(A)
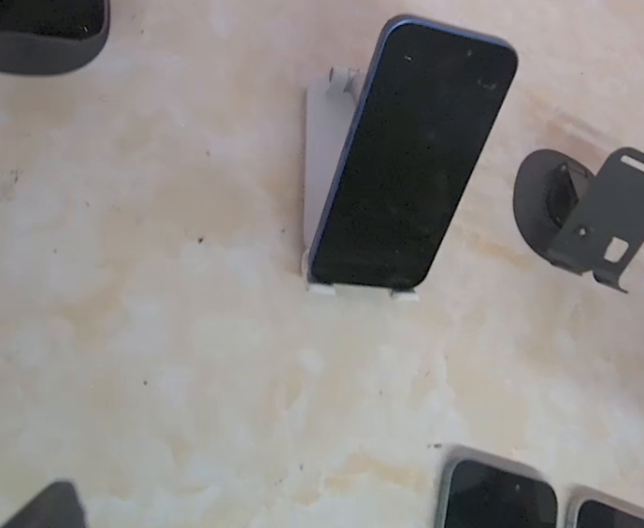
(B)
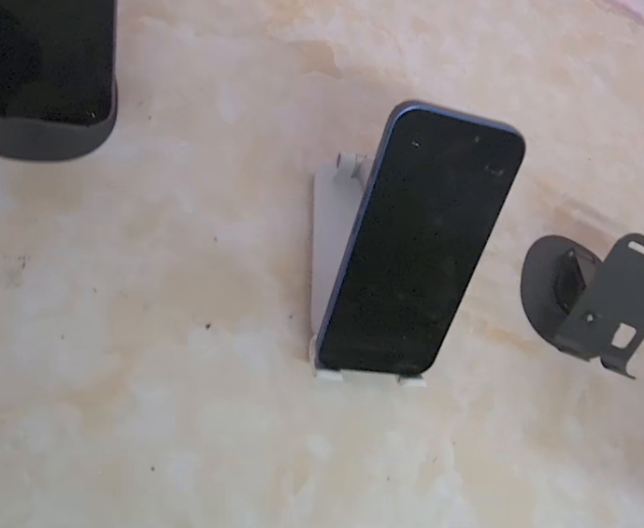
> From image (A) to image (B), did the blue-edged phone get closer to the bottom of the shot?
Yes.
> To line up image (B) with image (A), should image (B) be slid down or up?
Up.
